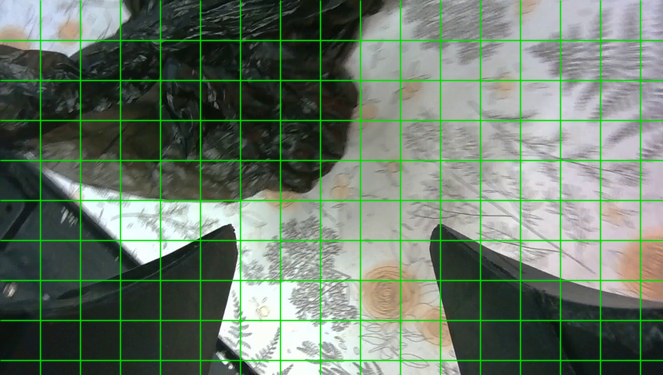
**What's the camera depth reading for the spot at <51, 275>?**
The depth is 265 millimeters.

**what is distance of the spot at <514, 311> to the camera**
80 millimeters from the camera.

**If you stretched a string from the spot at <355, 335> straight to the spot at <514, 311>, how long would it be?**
approx 176 millimeters

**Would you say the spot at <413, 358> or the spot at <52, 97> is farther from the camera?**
The spot at <413, 358> is further.

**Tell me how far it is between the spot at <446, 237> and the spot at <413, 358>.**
Just about 145 millimeters.

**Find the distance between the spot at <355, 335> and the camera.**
Its depth is about 237 millimeters.

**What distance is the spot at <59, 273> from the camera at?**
Its depth is about 264 millimeters.

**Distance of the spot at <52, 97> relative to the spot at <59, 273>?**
~170 millimeters

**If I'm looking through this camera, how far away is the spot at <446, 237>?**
Around 127 millimeters.

